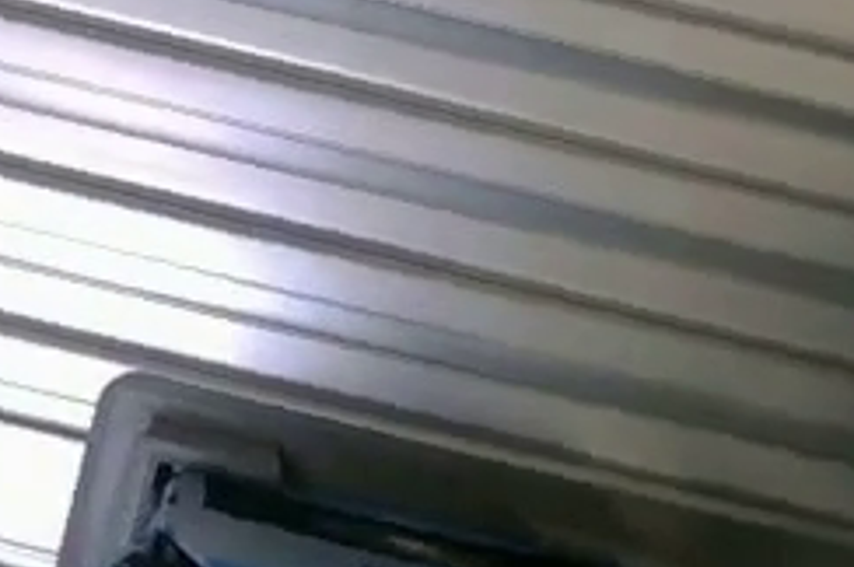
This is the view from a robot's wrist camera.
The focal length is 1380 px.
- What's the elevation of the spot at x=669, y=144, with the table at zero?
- 0.0 cm
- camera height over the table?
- 35.5 cm
